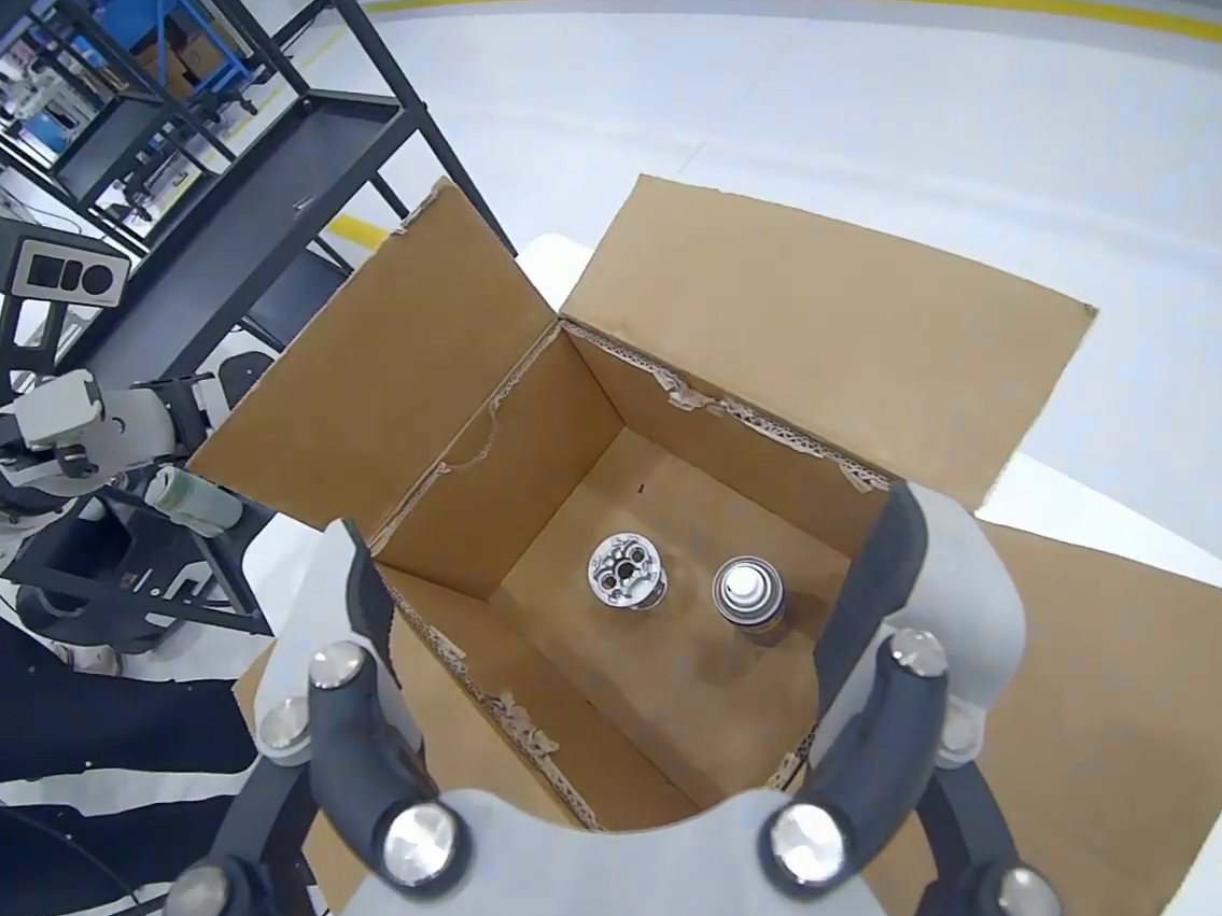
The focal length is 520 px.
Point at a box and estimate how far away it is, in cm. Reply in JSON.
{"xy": [828, 330], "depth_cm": 29.6}
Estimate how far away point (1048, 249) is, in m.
1.098
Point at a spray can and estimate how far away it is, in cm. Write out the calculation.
Pixel: (748, 592)
Endpoints: (730, 623), (779, 575)
Apparent span = sqrt((779 - 730)^2 + (623 - 575)^2) = 69 px
Actual span: about 4.1 cm
Distance = focal length * actual span / apparent span = 520 * 4.1 / 69 = 30.9 cm
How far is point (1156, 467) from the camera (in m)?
0.857
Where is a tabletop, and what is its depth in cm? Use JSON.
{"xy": [1096, 501], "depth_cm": 36.5}
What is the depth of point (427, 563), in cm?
41.5
